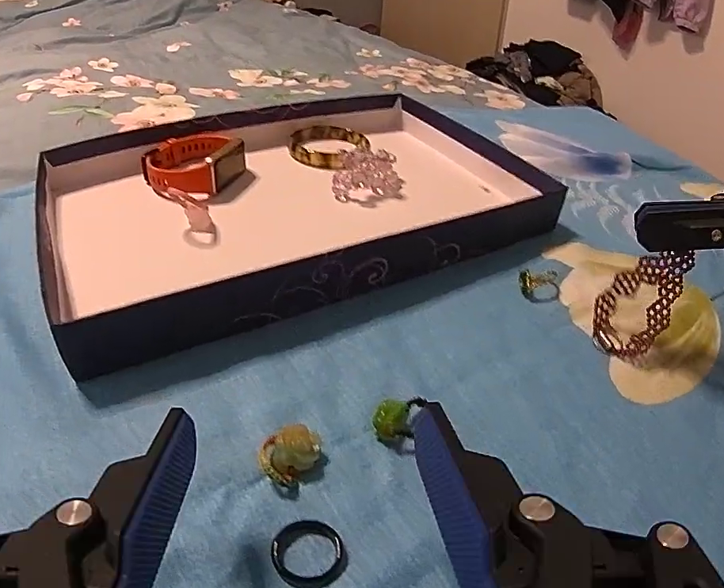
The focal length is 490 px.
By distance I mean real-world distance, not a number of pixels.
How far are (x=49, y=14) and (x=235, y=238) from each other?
5.715ft

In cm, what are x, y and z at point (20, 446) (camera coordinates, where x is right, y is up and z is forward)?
(-12.5, -5.8, 14.3)

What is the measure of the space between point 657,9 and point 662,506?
1.743 meters

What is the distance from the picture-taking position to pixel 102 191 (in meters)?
0.285

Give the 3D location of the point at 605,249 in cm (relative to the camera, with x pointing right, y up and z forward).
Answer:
(16.5, 2.9, 29.9)

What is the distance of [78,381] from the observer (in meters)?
0.171

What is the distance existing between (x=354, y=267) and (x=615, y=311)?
148 mm

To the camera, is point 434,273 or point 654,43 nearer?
point 434,273

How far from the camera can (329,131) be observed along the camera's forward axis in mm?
376

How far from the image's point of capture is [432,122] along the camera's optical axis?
383mm

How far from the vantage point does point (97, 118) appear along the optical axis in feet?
1.620

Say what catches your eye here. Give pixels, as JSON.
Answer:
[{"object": "orange watch", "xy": [191, 166]}, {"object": "black ring", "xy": [309, 553]}, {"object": "clear bead bracelet", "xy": [367, 181]}, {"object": "brown bangle", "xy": [328, 145]}, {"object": "purple beaded bracelet", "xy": [639, 306]}, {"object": "green ring", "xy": [390, 418]}]

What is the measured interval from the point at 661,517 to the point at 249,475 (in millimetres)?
161

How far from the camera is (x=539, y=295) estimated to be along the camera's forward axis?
0.252m

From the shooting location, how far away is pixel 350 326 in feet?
0.718

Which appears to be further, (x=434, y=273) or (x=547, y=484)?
(x=434, y=273)

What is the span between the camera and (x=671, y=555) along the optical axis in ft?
0.195

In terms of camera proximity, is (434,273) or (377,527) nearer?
(377,527)
